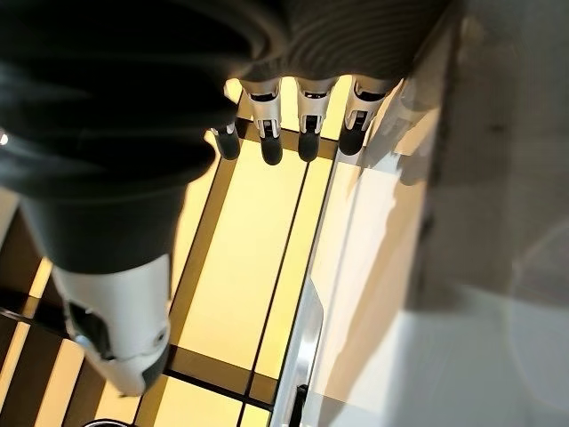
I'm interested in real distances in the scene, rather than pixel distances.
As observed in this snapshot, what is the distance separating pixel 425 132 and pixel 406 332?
0.171ft

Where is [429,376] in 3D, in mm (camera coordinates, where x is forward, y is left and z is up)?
(56, -32, -30)

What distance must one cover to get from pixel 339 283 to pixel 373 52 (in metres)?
0.11

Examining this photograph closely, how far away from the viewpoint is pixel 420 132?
0.08 meters

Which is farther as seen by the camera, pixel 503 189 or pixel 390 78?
pixel 390 78

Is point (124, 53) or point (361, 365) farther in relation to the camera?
point (361, 365)

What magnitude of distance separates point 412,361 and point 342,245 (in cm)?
10.9

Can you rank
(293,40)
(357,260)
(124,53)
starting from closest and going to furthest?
(124,53) → (293,40) → (357,260)

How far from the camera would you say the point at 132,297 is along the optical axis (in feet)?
0.23

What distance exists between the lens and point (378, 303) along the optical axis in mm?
84

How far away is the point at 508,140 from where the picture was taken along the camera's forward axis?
49mm

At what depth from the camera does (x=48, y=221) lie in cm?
5.5

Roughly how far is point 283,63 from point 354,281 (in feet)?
0.27

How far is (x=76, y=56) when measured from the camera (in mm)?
44

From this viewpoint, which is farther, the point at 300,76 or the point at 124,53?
the point at 300,76

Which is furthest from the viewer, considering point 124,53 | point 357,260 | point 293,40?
point 357,260

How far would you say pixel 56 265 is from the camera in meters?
0.06

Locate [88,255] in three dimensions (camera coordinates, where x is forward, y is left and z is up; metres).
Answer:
(0.060, 0.039, -0.006)

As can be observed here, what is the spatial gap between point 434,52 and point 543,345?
0.233 feet

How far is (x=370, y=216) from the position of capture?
0.11 meters

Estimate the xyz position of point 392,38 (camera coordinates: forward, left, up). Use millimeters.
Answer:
(75, -32, 50)

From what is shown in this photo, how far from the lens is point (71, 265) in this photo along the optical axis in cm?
6.2

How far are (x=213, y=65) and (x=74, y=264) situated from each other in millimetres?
51
